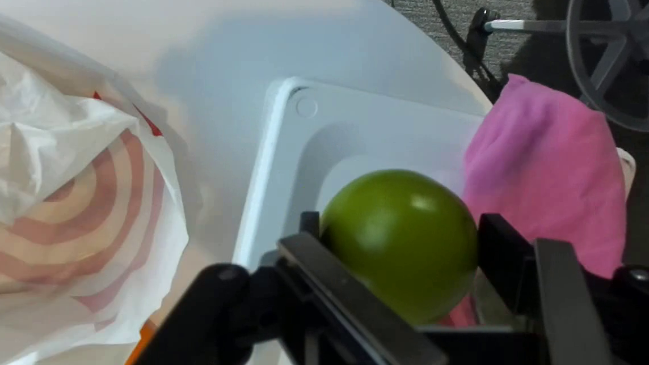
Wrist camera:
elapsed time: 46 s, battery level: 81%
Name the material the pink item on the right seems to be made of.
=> Soft fabric
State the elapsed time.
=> 46 s
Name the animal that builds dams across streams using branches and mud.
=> The beaver
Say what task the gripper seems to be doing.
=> Picking up or placing a fruit
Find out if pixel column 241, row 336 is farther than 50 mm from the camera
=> Yes
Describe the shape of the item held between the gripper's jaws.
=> It is round, like a ball.
